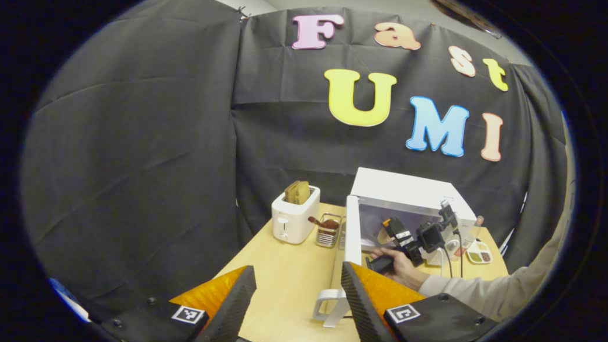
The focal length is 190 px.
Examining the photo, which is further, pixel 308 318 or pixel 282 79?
pixel 282 79

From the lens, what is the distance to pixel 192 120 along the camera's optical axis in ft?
2.240

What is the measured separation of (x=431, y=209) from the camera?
0.456m

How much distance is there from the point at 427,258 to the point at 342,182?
592mm

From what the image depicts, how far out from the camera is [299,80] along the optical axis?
834 mm

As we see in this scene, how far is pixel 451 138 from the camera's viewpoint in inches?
30.24

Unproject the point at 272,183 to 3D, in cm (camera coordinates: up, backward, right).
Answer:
(-7.9, -100.9, -17.1)

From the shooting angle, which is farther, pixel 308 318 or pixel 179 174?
pixel 179 174

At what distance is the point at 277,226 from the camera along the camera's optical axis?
2.082 ft

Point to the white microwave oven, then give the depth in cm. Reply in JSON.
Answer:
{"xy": [411, 196], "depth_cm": 53.1}

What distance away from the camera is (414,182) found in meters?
0.650

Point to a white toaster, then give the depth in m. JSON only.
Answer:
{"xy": [295, 220], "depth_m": 0.605}

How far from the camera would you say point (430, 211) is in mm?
456

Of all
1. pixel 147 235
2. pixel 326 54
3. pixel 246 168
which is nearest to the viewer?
pixel 147 235

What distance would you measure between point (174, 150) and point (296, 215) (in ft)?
1.882

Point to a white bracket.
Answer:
[330, 307]

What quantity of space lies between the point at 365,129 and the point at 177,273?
1.223 metres

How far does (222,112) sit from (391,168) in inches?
36.11

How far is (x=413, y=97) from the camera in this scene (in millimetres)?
764

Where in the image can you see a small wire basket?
[328,232]

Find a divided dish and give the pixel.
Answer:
(479,252)

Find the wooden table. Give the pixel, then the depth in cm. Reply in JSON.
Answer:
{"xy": [286, 287], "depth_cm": 45.5}

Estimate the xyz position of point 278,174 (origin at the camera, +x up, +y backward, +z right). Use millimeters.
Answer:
(-20, -992, -136)
